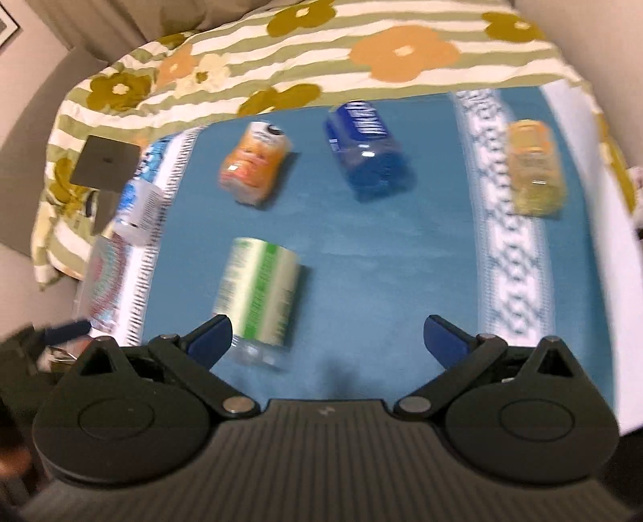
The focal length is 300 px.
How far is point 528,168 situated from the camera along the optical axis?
21.4cm

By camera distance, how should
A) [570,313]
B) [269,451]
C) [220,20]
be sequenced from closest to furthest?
1. [269,451]
2. [570,313]
3. [220,20]

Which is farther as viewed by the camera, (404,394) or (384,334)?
(384,334)

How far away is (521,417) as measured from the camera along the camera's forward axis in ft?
0.147

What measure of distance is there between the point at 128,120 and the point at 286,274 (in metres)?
1.083

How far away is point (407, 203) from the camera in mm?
292

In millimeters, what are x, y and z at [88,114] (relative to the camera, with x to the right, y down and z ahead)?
(-970, -551, 845)

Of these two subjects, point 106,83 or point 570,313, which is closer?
point 570,313

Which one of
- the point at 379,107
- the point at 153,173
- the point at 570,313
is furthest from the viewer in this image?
the point at 153,173

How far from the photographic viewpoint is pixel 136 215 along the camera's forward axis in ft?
1.098

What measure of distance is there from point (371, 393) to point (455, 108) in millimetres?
333

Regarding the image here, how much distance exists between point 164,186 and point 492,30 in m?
0.921

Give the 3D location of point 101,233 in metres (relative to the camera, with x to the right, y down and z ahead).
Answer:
(-0.665, -0.046, 0.707)

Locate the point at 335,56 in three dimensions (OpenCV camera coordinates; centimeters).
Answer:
(2.7, -52.4, 69.2)

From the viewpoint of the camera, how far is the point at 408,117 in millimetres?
331

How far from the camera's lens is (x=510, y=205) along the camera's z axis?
0.259 m

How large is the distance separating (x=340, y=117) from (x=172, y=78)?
106.3cm

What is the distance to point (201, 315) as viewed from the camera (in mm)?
310

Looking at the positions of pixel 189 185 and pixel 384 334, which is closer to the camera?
pixel 384 334

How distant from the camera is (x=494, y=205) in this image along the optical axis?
0.866ft

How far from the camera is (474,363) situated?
71 millimetres

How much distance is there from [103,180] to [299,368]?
76.8 centimetres

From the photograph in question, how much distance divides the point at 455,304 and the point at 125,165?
931 mm
